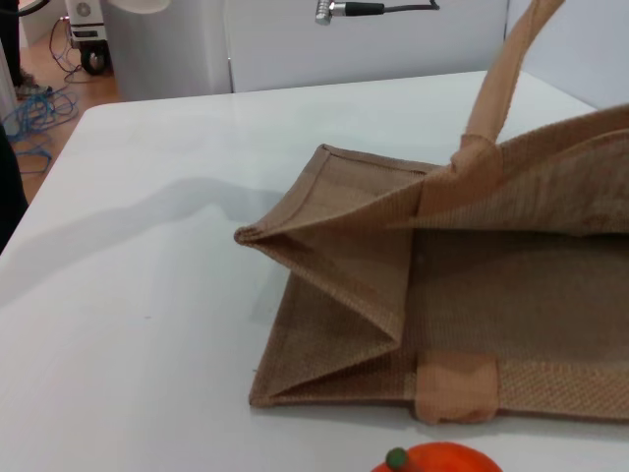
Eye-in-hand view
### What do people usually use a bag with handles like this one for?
It is normally used for carrying shopping or other belongings.

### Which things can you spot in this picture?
A brown bag, a white table, a red-orange object, cables

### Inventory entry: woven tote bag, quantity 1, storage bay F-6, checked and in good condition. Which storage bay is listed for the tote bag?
F-6

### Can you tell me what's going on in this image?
A brown fabric bag lies open on its side on a white table, with a shiny red-orange object at the bottom edge and cables on the floor in the background.

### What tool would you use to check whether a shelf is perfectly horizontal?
A spirit level

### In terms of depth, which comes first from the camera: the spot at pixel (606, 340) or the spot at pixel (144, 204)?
The spot at pixel (606, 340).

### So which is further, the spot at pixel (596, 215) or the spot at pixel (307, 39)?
the spot at pixel (307, 39)

